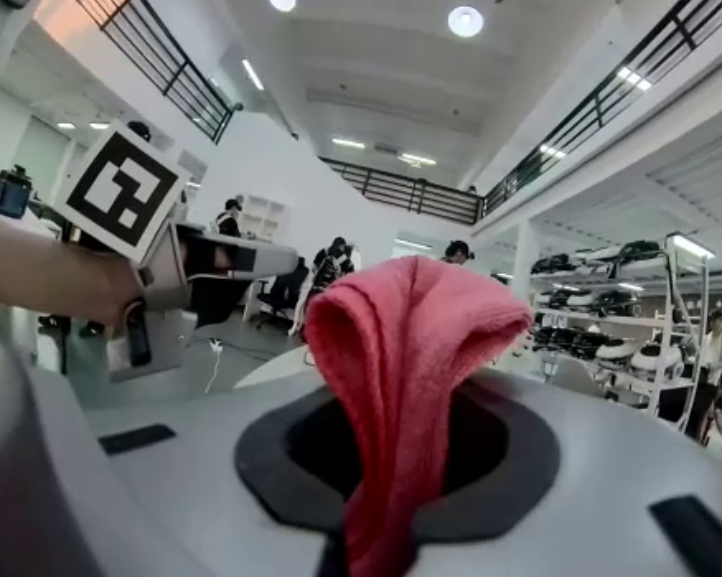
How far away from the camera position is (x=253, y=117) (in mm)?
4263

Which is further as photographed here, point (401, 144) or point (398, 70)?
point (401, 144)

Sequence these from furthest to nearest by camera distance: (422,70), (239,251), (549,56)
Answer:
(422,70) → (549,56) → (239,251)

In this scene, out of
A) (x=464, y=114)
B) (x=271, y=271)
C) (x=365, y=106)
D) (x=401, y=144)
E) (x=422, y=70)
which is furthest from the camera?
(x=401, y=144)

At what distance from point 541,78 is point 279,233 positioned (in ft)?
18.130

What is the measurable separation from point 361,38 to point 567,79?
453.5 cm

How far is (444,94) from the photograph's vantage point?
490.1 centimetres

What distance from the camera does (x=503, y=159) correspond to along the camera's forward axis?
509.5cm

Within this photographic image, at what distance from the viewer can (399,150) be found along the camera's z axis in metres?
7.819

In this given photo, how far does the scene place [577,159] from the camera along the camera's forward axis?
164.8 cm

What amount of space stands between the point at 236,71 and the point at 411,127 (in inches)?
208.93

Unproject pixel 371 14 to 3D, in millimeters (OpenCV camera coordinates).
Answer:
(-61, -5552, 3232)

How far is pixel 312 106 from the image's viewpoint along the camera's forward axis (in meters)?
6.760

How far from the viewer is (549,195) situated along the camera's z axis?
90.28 inches

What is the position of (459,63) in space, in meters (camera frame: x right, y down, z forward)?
(2.057, -5.027, 3.850)

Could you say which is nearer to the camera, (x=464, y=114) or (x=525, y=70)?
(x=525, y=70)

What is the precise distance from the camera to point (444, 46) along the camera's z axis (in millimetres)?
3574

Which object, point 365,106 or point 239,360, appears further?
point 365,106

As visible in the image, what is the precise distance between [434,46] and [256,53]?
13.672 ft

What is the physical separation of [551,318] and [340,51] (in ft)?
23.747

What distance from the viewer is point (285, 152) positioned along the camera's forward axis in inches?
160.62

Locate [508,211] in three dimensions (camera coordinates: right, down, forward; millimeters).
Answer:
(2379, -1189, 3417)

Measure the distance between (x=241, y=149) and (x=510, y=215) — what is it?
5.115 meters
